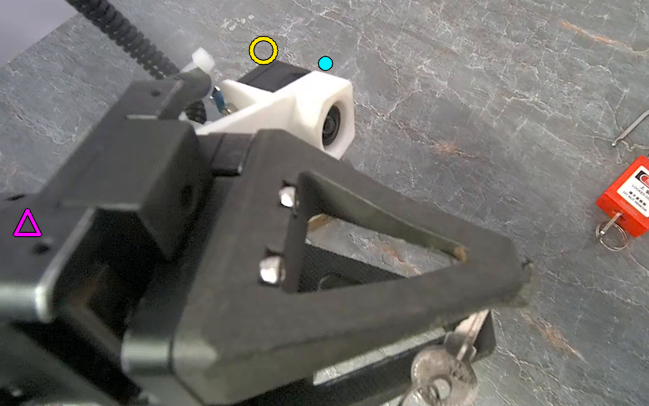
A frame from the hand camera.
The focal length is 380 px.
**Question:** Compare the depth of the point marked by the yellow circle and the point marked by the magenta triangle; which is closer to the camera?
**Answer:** the point marked by the magenta triangle

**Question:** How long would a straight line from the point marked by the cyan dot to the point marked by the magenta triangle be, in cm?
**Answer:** ~34.3 cm

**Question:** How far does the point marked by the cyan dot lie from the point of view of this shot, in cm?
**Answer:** ~38.7 cm

